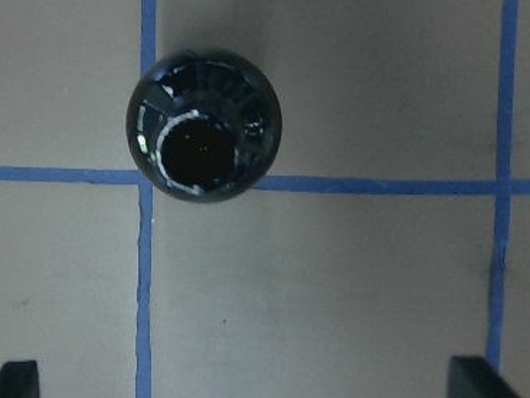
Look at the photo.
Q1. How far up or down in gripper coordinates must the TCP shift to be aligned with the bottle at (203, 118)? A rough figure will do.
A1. It's 5 cm up.

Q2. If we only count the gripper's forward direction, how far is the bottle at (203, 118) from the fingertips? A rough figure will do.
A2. Estimated 11 cm.

